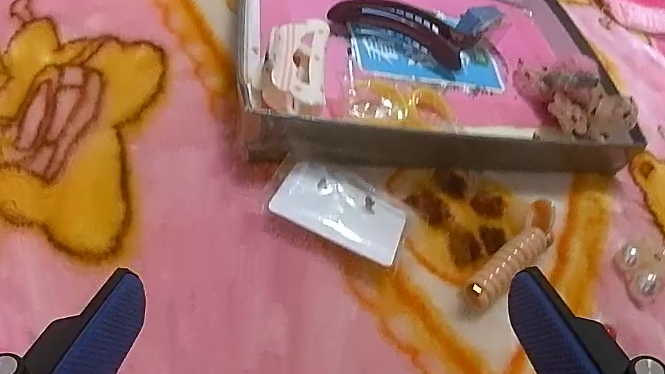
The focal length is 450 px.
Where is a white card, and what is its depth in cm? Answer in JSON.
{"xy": [337, 213], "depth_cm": 21.7}
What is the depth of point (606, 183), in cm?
30.5
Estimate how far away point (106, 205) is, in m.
0.20
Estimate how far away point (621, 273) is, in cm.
24.8
